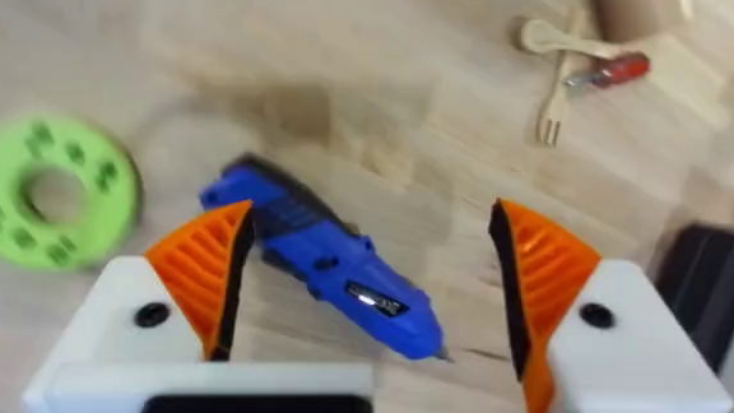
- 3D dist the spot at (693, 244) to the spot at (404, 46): 324 mm
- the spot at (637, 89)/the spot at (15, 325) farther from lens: the spot at (637, 89)
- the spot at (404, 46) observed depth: 339 mm
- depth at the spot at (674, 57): 421 mm
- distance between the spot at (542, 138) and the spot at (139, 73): 305 mm
